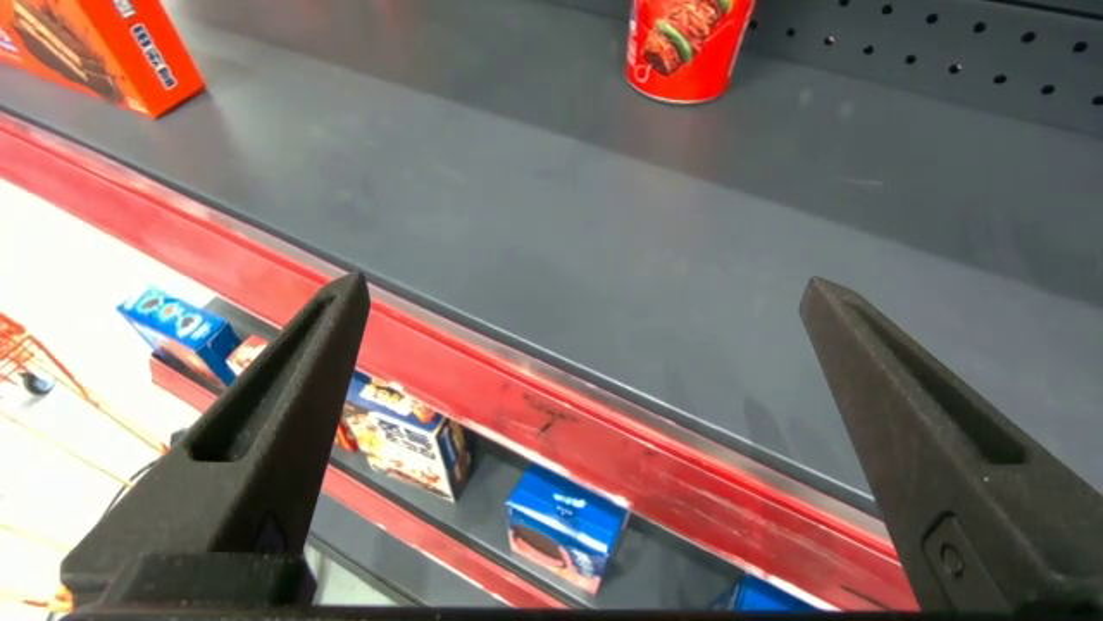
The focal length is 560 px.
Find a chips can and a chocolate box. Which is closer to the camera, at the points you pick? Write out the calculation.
Chips can: pixel (683, 31), depth ~ 34.4 cm
Chocolate box: pixel (564, 520), depth ~ 48.8 cm
Depths: 34.4 < 48.8
Closer: chips can
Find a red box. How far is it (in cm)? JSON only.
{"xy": [100, 45], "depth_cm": 32.2}
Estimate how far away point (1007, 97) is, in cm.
37.5
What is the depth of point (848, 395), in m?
0.107
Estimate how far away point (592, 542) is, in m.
0.476
